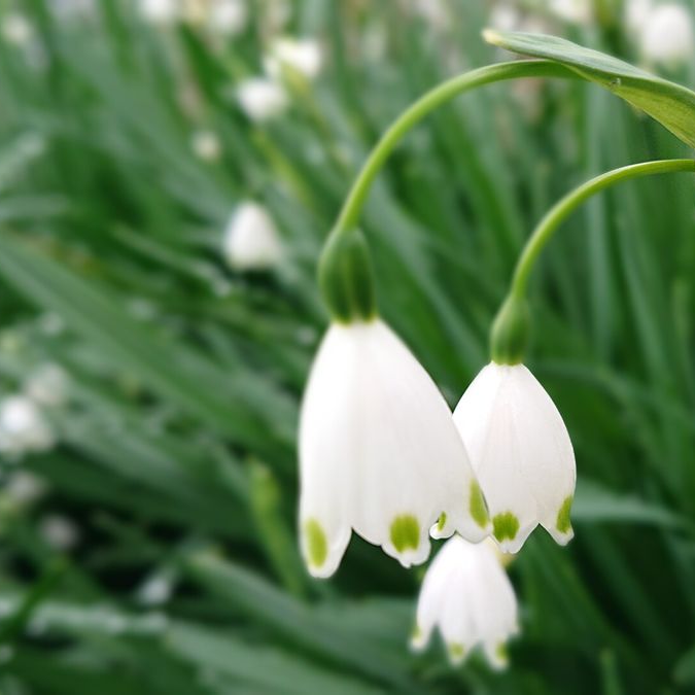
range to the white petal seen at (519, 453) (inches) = 5
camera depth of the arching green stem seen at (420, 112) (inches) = 5
